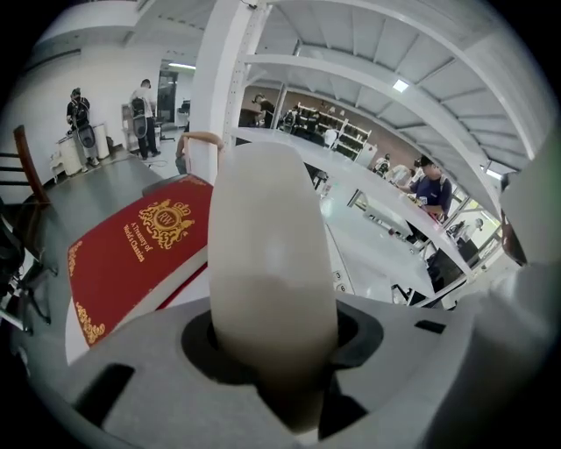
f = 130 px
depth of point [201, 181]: 9.2in
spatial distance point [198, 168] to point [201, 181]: 30.7in
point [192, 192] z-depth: 8.2in
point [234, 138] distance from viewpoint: 29.2in
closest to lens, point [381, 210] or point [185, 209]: point [185, 209]
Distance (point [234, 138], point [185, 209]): 31.1in
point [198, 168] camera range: 31.8in
